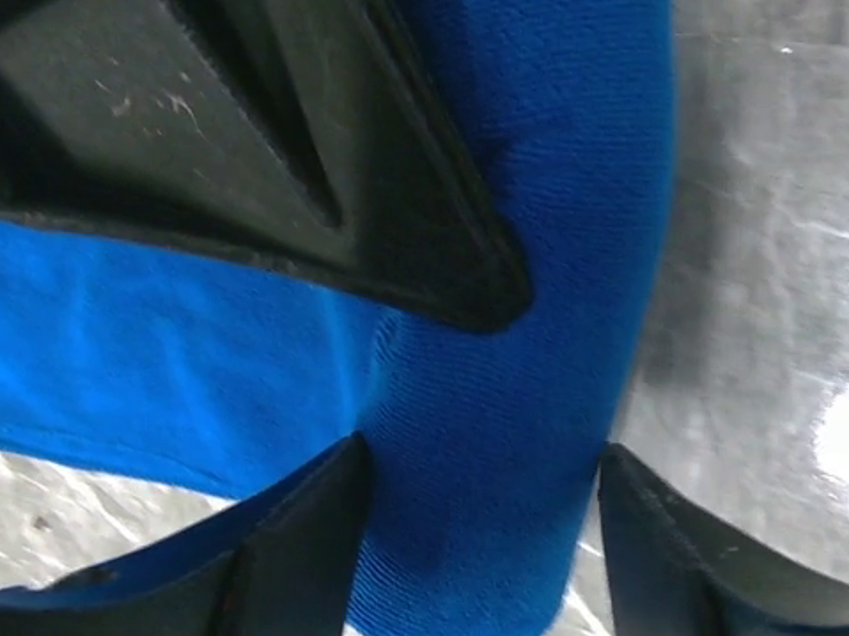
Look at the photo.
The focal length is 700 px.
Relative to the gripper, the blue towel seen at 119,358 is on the left.
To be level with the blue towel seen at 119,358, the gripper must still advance 2.0 inches.
